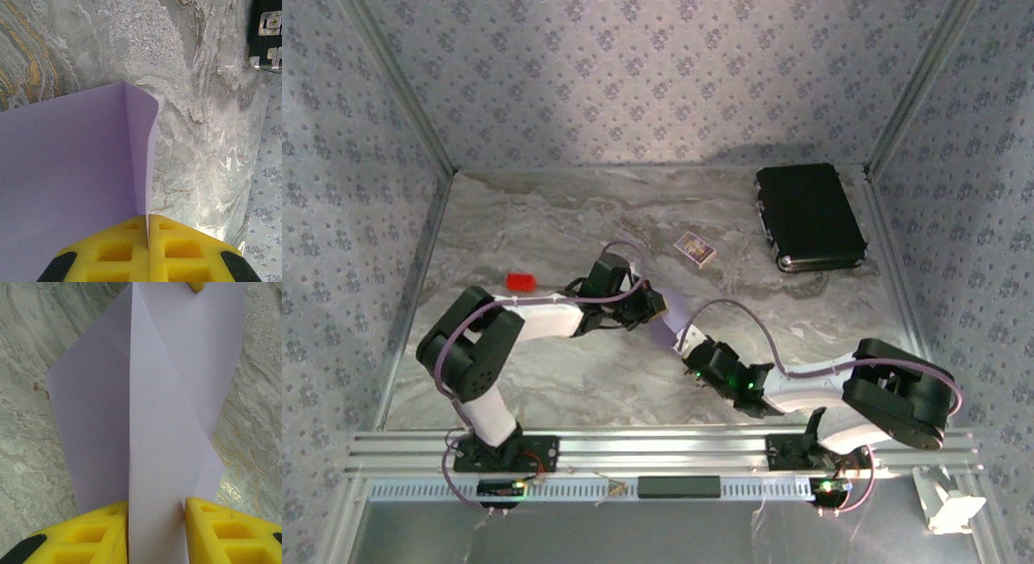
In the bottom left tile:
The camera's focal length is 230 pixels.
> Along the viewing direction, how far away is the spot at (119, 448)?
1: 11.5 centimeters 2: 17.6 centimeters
1
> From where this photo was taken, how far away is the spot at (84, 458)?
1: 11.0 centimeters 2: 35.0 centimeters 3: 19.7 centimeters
1
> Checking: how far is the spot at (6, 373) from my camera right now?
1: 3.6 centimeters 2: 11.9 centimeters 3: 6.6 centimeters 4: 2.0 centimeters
2
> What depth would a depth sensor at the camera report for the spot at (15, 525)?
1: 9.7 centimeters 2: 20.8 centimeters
1
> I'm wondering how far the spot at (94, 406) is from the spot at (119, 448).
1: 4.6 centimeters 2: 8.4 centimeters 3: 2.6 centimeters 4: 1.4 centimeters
3
